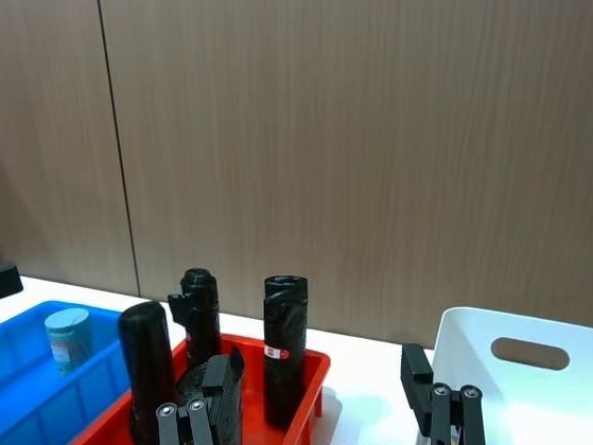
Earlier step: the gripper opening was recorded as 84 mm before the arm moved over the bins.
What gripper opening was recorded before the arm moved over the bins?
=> The recorded gripper opening was 84 mm.
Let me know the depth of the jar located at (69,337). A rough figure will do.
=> Around 0.51 m
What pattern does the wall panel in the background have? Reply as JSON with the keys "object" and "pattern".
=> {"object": "wall panel", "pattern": "wood grain"}
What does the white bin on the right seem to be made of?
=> Smooth plastic
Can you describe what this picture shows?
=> Black robot grippers are in front of a white table holding a blue bin with a pale blue container in it, a red bin with black rolls, and a white bin, with a wood-look wall behind.
